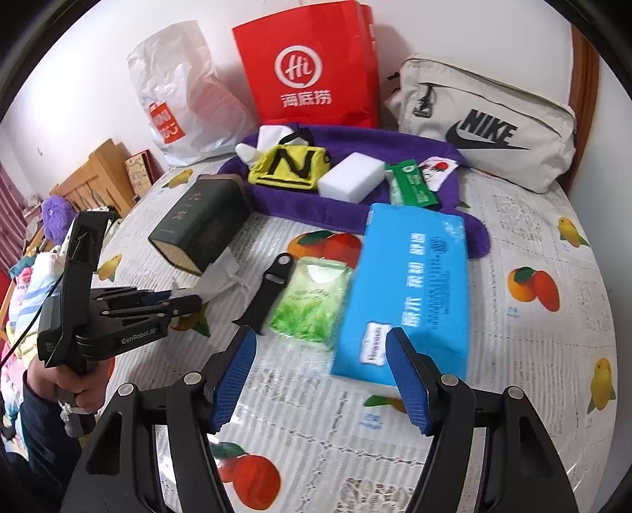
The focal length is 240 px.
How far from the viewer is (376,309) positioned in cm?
15.2

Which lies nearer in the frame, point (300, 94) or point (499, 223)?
point (499, 223)

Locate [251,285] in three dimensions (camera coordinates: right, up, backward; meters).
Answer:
(-0.074, -0.018, -0.251)

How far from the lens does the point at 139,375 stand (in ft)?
0.647

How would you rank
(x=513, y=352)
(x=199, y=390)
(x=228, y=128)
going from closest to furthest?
(x=199, y=390)
(x=513, y=352)
(x=228, y=128)

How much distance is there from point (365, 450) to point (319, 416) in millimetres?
46

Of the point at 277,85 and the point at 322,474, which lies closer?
the point at 322,474

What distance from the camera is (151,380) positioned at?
0.194 metres

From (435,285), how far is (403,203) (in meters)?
0.146

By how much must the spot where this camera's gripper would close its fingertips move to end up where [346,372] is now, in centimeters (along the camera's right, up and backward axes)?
(1.4, -2.5, -0.4)

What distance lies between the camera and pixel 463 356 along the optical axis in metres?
0.124

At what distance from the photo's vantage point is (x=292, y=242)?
276 mm

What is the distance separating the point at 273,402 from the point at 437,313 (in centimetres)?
14.3

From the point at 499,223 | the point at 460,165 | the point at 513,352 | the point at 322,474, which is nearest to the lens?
the point at 322,474

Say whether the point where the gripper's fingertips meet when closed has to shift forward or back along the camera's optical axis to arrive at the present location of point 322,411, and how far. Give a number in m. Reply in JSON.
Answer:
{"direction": "forward", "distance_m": 0.037}

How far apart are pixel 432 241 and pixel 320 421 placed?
164 mm

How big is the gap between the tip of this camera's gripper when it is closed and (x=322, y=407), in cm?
8.2

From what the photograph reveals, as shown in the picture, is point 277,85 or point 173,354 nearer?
point 173,354

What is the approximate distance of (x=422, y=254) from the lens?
0.169m

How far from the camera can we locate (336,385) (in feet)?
0.585

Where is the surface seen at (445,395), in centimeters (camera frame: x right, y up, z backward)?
(4.3, -4.4, -6.8)

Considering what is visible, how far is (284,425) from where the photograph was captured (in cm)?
16.2

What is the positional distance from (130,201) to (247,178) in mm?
782

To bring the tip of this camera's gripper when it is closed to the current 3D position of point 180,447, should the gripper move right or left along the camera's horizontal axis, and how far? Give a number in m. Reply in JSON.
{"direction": "left", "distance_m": 0.039}

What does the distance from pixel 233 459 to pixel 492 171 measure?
1.641ft

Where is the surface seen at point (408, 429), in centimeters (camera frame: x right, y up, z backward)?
(6.7, -12.3, -14.7)

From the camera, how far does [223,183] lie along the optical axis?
0.267m
